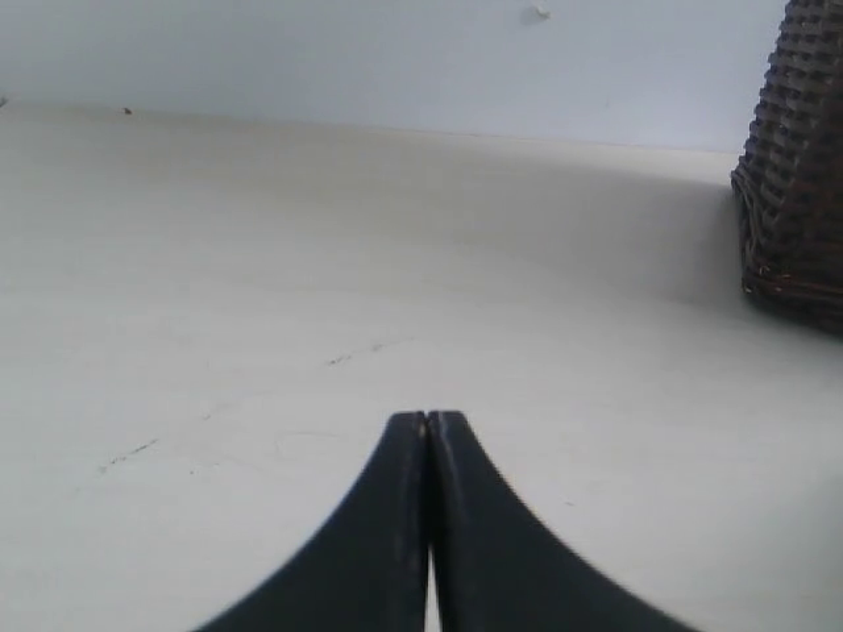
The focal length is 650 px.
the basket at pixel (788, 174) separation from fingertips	404 mm
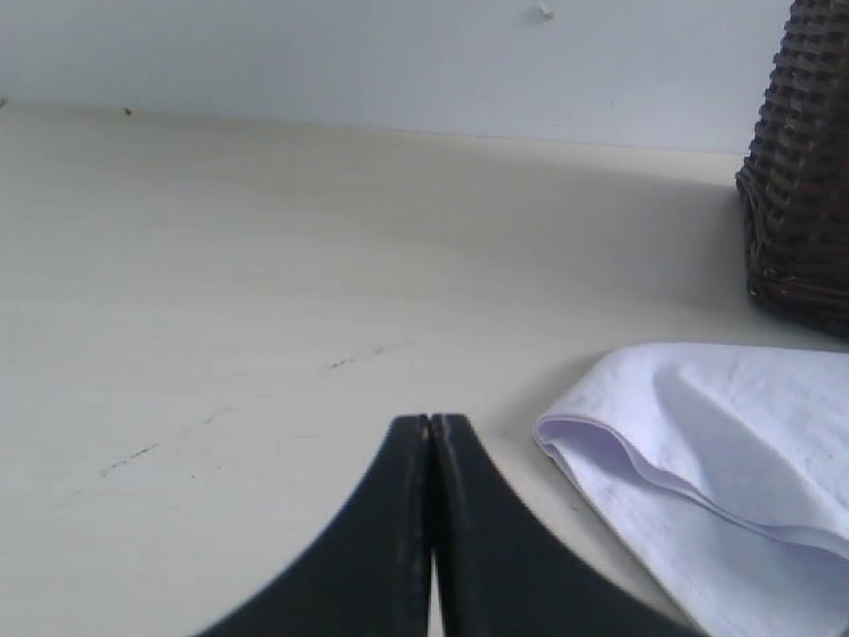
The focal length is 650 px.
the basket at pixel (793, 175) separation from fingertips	403 mm
